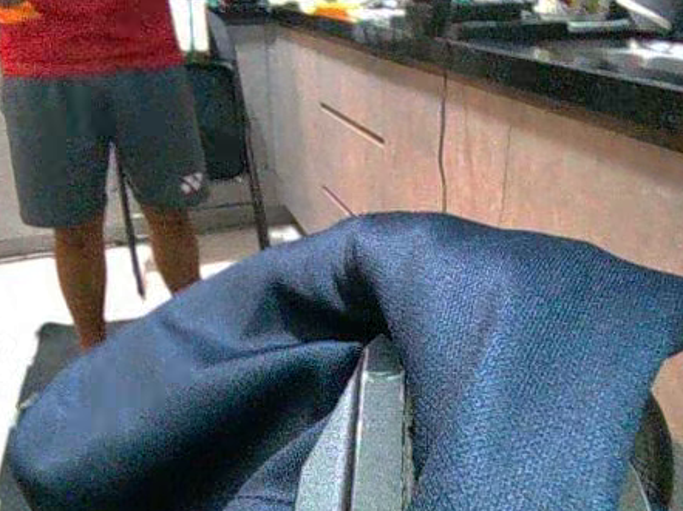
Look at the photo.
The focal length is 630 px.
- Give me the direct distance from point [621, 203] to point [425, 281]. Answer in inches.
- 24.9 in
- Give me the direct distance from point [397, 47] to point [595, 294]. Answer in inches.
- 39.9 in
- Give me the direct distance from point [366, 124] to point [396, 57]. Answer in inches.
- 6.7 in
